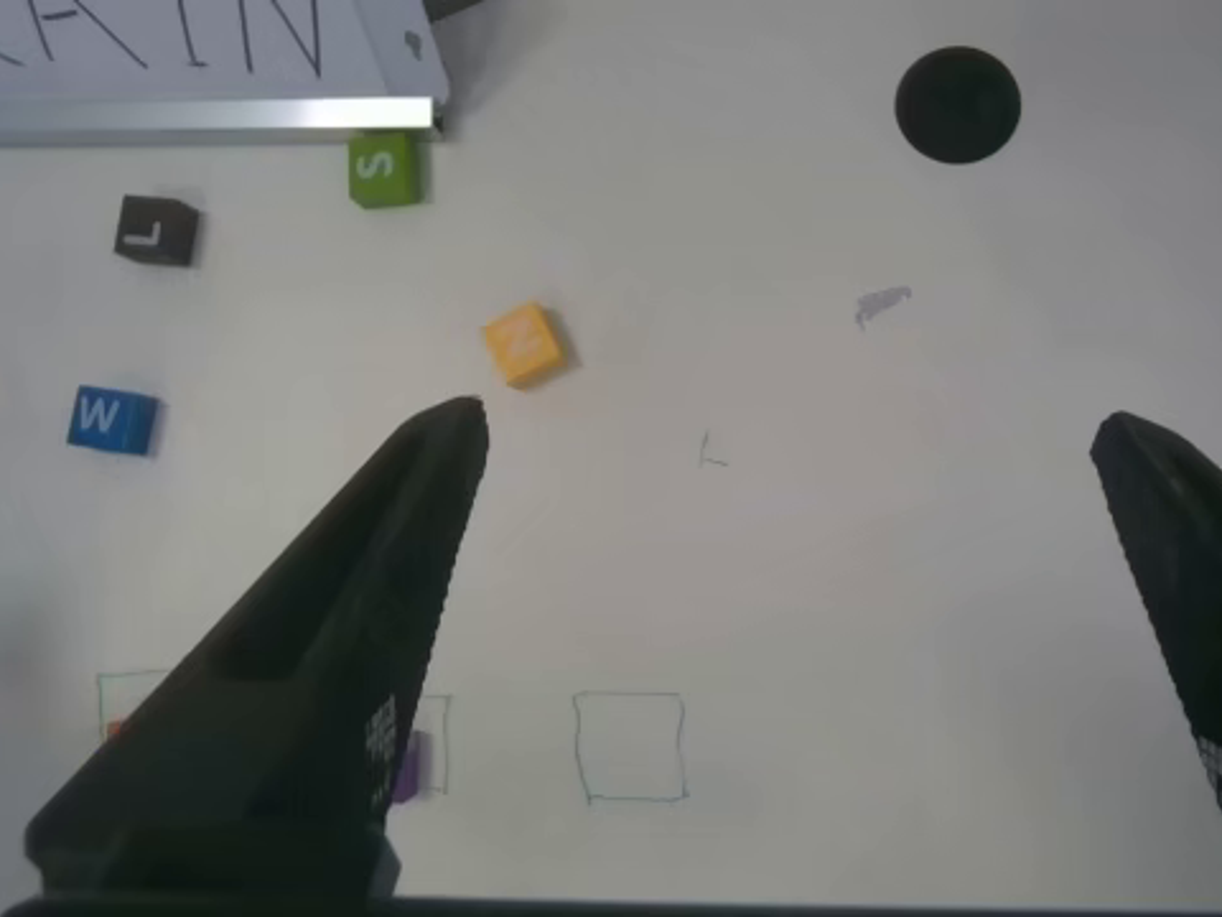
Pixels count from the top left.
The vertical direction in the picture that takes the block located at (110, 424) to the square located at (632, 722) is down.
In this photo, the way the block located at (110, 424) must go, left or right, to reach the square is right.
